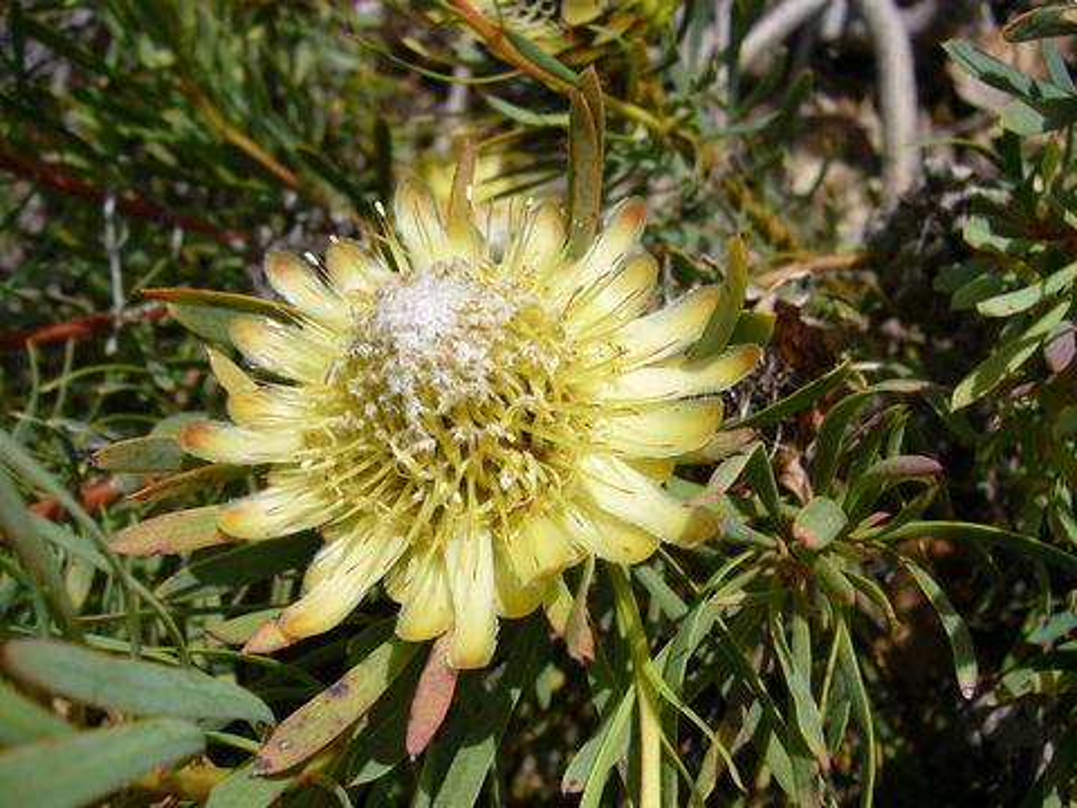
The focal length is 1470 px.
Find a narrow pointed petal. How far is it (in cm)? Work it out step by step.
Pixel: (683, 378)
Opposite edges: (600, 393), (757, 360)
Size in pixels = sqrt((757 - 600)^2 + (393 - 360)^2) = 160 px
Real size ≈ 1.3 cm
Distance from the camera = focal length * real size / size in pixels = 1470 * 1.3 / 160 = 11.9 cm
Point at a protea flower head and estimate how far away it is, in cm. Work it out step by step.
Pixel: (467, 416)
Opposite edges: (221, 510), (755, 349)
Size in pixels = sqrt((755 - 221)^2 + (510 - 349)^2) = 558 px
Real size ≈ 4.7 cm
Distance from the camera = focal length * real size / size in pixels = 1470 * 4.7 / 558 = 12.4 cm
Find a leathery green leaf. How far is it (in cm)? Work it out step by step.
Pixel: (335, 708)
Opposite edges: (256, 773), (416, 643)
Size in pixels = sqrt((416 - 256)^2 + (773 - 643)^2) = 206 px
Real size ≈ 1.5 cm
Distance from the camera = focal length * real size / size in pixels = 1470 * 1.5 / 206 = 10.7 cm
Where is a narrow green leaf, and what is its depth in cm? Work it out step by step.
Pixel: (584, 162)
Opposite edges: (582, 254), (591, 68)
Size in pixels = sqrt((591 - 582)^2 + (254 - 68)^2) = 186 px
Real size ≈ 1.6 cm
Distance from the camera = focal length * real size / size in pixels = 1470 * 1.6 / 186 = 12.6 cm
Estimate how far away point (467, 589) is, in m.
0.116
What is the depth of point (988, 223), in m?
0.130
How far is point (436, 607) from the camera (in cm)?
11.5
